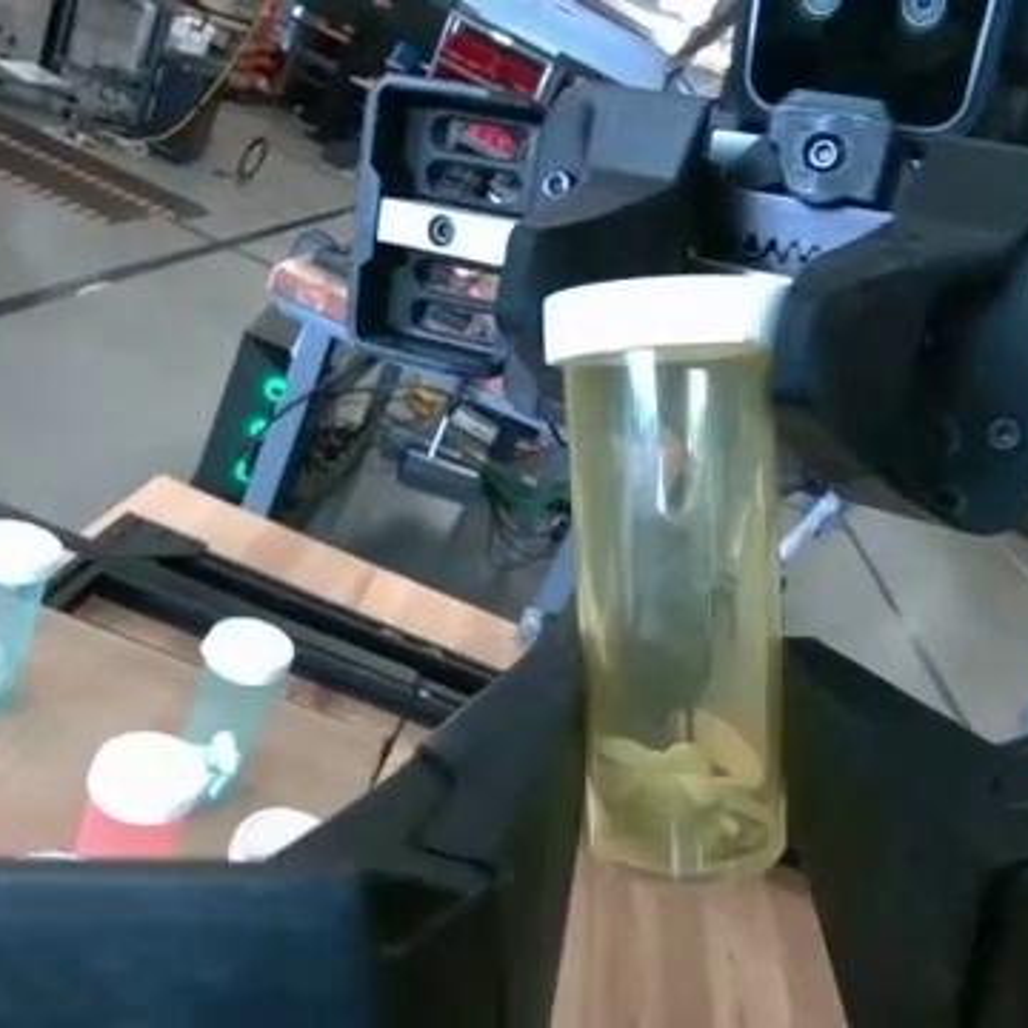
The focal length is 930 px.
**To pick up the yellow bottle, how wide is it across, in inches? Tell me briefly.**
The width across the yellow bottle works out to 0.8 inches.

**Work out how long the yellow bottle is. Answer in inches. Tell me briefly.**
The estimated length of the yellow bottle is 2.5 inches.

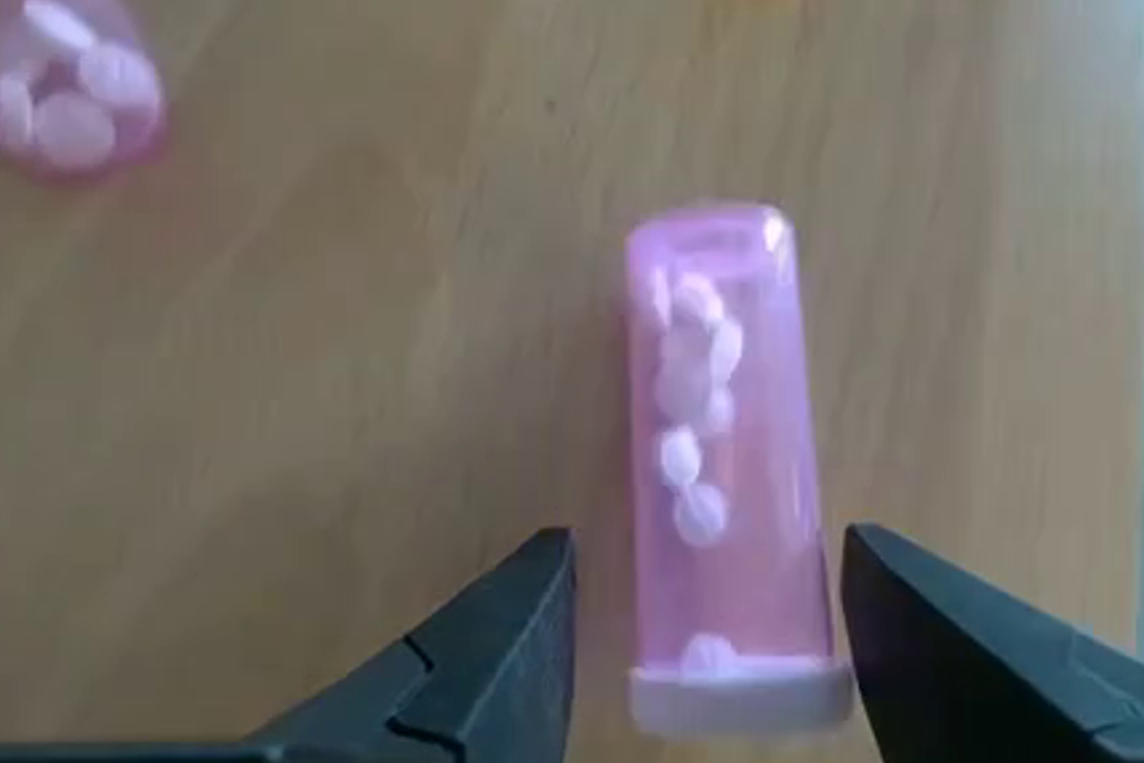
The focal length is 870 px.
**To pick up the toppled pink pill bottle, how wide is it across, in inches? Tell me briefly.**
The width across the toppled pink pill bottle works out to 1.0 inches.

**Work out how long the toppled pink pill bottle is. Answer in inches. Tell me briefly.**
The estimated length of the toppled pink pill bottle is 2.7 inches.

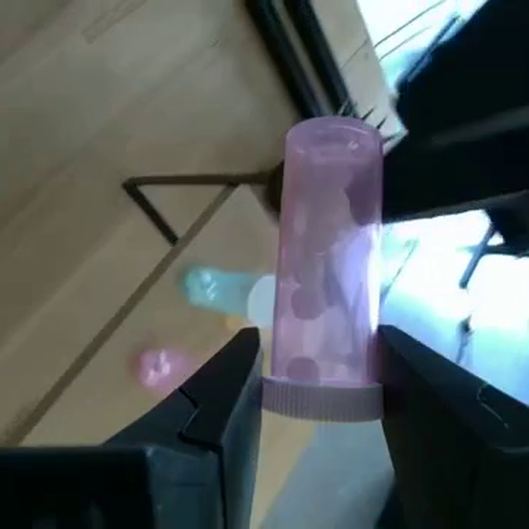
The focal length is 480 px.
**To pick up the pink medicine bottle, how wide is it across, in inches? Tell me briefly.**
The width across the pink medicine bottle works out to 1.0 inches.

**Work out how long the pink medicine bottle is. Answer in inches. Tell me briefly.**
The estimated length of the pink medicine bottle is 3.0 inches.

